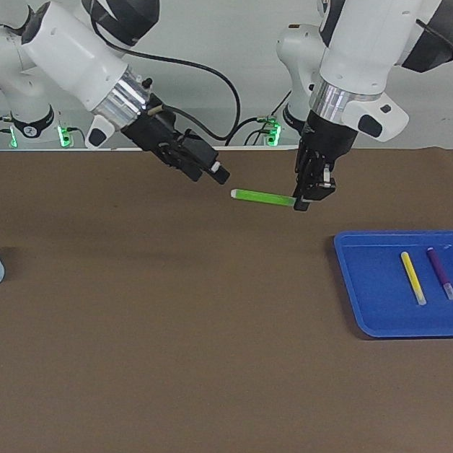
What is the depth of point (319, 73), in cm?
59.9
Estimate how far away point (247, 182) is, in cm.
118.0
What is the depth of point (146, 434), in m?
0.814
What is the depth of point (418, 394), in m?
0.860
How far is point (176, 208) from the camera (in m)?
1.128
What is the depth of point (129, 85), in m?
0.608
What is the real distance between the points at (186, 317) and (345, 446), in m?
0.381
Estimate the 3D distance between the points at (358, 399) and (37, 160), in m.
0.967
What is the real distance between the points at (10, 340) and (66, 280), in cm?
17.1
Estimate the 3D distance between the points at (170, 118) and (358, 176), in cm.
74.3
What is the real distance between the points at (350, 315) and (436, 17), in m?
0.593
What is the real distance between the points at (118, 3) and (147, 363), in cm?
64.3
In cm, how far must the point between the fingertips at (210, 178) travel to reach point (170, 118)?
13.0
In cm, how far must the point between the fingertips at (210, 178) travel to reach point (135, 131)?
15.6
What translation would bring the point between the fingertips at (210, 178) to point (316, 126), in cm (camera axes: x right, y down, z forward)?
13.9, -5.9, -10.5
